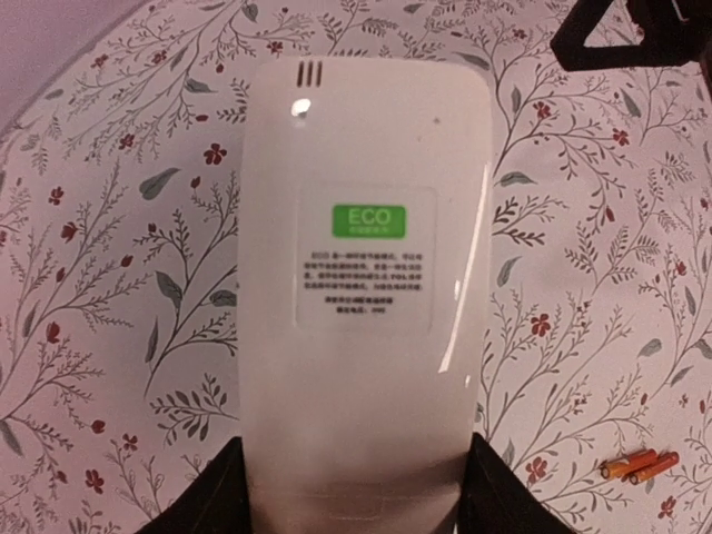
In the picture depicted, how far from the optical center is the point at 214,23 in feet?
0.917

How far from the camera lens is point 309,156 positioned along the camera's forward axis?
75 mm

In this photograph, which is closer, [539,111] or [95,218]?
[95,218]

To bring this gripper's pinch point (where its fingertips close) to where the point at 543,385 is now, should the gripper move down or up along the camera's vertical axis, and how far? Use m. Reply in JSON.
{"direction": "down", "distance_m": 0.021}

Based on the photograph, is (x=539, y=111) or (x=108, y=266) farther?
(x=539, y=111)

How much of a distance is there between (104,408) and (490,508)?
231 millimetres

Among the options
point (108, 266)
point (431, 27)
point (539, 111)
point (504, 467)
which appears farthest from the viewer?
point (431, 27)

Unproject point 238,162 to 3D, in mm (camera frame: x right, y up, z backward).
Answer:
(-75, 65, -238)

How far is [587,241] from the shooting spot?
0.222 metres

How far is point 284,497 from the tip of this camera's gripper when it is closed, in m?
0.022

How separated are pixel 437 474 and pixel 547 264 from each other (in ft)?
0.590

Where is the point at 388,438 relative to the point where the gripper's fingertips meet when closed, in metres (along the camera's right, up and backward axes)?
(0.008, 0.013, 0.014)

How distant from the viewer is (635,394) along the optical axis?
0.193 m

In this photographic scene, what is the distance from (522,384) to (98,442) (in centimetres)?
26.6

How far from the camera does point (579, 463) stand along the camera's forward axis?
183 mm

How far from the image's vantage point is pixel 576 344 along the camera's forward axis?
204 mm

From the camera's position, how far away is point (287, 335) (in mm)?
77

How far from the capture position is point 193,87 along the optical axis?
0.846ft

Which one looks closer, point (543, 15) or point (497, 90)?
point (497, 90)

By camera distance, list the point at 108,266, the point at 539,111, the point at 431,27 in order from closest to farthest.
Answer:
the point at 108,266, the point at 539,111, the point at 431,27

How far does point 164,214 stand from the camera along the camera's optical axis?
0.228m

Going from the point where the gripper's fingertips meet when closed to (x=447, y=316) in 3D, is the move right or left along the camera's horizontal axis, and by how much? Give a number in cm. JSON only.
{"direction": "right", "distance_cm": 2.0}

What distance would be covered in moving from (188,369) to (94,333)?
0.076 meters

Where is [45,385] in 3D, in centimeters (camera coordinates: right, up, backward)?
(-21.5, -8.7, -19.6)

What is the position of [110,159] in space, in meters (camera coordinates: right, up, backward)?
(-0.184, 0.077, -0.242)

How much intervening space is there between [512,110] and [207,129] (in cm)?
22.2

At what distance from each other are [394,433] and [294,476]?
26 millimetres
